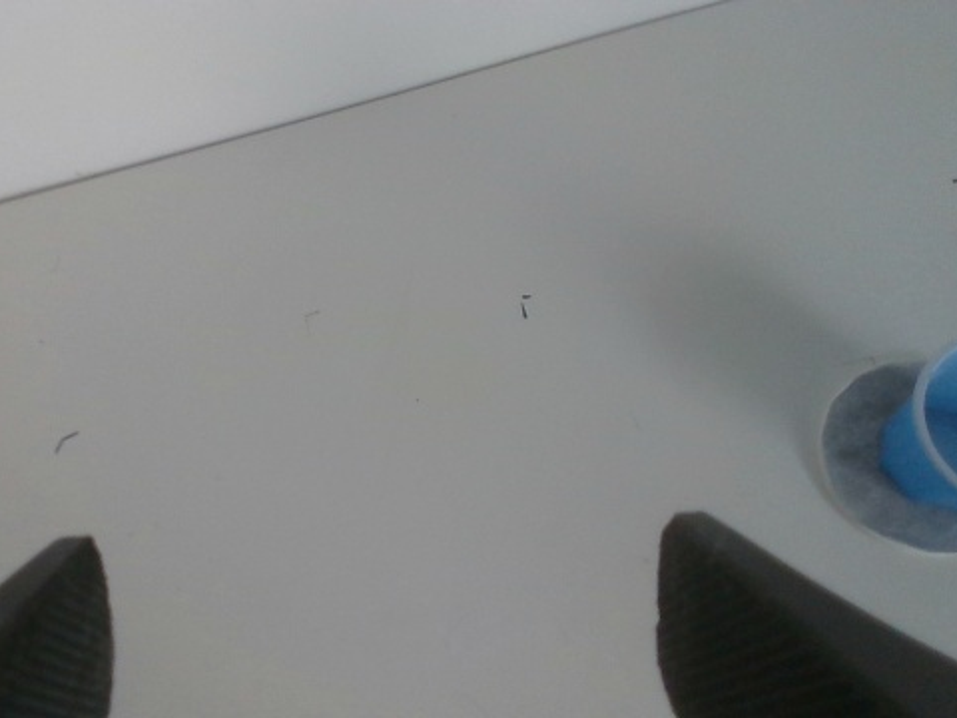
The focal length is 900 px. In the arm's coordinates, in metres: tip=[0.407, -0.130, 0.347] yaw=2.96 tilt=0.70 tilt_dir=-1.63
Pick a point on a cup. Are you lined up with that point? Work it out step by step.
Cup: pixel (938, 467)
Spot straight below the gripper: (456, 643)
Error right in the image ≈ 0.193 m
Error up in the image ≈ 0.059 m
Image right, in the arm's axes = (cos(yaw), sin(yaw)) = (cos(2.96), sin(2.96)) = (-0.984, 0.181)
Image up, in the arm's axes = (-sin(yaw), cos(yaw)) = (-0.181, -0.984)
Move = error right × image right + error up × image up = 0.193 × (-0.984, 0.181) + 0.059 × (-0.181, -0.984) = (-0.201, -0.023) m
Target = tip + move = (0.407, -0.130) + (-0.201, -0.023) = (0.206, -0.153) m
Distance to move = √((-0.201)² + (-0.023)²) = 0.202 m
Lined up (within 0.02 m)? 0.202 ≥ 0.02, so no
